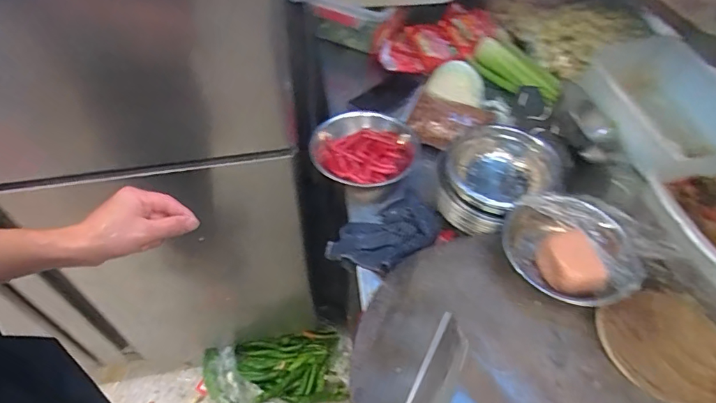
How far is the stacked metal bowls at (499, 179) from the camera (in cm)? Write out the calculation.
Endpoints: (438, 179), (563, 179)
Real span ≈ 19.4 cm
Span in pixels = 563 - 438 = 125 px
Focal length ≈ 450 px
Distance = focal length * real span / span in pixels = 450 * 19.4 / 125 = 69.8 cm
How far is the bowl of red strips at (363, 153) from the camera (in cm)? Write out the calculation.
Endpoints: (309, 147), (418, 147)
Real span ≈ 19.8 cm
Span in pixels = 418 - 309 = 109 px
Distance = focal length * real span / span in pixels = 450 * 19.8 / 109 = 81.7 cm
